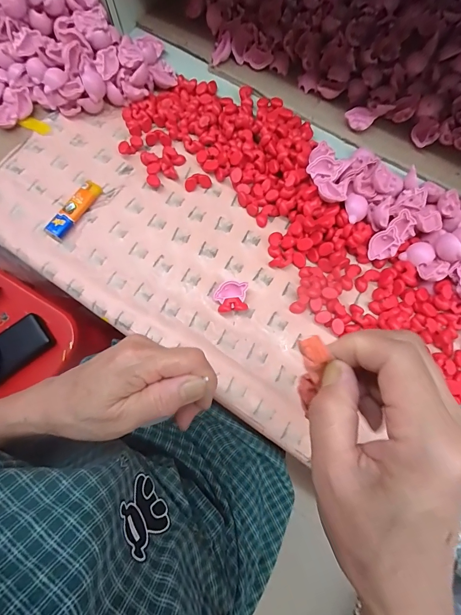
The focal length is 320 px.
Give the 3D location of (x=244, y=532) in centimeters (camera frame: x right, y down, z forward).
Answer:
(1.6, 26.7, 37.1)

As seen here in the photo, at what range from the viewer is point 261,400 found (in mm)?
320

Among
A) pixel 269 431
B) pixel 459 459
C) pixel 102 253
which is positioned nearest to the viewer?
pixel 459 459

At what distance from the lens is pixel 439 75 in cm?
40.8

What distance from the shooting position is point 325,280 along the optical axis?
351 mm

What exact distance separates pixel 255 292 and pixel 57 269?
0.752ft

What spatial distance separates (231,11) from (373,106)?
0.230 m

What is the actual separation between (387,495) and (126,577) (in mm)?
176

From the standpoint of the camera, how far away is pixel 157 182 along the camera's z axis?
39.0 centimetres

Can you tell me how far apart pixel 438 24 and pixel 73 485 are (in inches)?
25.33

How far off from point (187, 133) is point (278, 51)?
16.8 cm

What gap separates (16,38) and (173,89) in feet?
0.653

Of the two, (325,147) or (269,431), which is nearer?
(269,431)

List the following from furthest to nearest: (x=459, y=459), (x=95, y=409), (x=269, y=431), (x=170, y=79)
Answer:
1. (x=170, y=79)
2. (x=269, y=431)
3. (x=95, y=409)
4. (x=459, y=459)

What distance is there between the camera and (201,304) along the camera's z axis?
1.139ft

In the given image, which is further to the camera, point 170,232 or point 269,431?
point 170,232

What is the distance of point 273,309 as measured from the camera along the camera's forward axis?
0.346 m

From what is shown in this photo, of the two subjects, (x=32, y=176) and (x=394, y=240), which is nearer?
(x=394, y=240)

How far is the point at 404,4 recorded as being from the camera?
444 millimetres

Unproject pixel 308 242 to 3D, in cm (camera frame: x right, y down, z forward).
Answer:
(8.5, -7.0, 34.9)

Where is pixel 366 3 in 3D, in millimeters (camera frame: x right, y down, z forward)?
(181, -405, 438)

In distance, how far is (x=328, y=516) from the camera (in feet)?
0.470

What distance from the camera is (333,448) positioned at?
0.483ft
